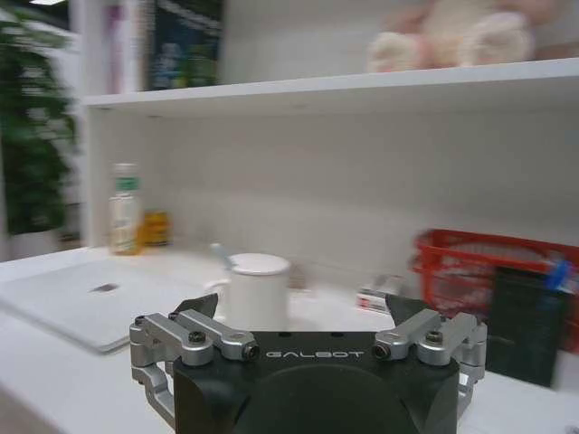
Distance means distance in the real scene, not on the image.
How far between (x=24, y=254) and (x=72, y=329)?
2318 mm

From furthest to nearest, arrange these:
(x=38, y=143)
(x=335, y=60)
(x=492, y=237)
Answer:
(x=38, y=143) → (x=335, y=60) → (x=492, y=237)

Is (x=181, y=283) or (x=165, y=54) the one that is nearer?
(x=181, y=283)

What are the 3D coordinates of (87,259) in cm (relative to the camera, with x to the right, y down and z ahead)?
(-42.2, 8.6, 74.8)

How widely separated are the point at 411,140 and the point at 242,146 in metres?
0.394

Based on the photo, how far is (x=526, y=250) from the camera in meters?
0.591

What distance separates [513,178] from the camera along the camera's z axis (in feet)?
1.958

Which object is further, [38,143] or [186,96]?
[38,143]

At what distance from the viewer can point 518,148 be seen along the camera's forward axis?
588mm

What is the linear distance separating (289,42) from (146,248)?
0.577 metres

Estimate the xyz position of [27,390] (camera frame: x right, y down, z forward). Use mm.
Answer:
(-245, 162, 333)

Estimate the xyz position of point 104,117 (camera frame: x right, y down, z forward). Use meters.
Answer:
(-0.423, -0.237, 0.821)

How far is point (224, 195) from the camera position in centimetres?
90.9

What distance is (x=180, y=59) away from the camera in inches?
30.77

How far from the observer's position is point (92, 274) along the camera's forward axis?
2.022 ft

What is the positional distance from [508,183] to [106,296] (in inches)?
26.79

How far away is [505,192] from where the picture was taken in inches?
23.81

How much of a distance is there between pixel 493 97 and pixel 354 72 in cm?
30.2

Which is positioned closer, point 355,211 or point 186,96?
point 186,96

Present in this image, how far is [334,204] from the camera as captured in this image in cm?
76.4

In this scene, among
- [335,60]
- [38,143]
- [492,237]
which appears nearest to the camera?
[492,237]

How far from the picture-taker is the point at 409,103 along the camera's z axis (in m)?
0.553

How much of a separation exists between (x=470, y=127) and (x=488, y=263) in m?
0.278
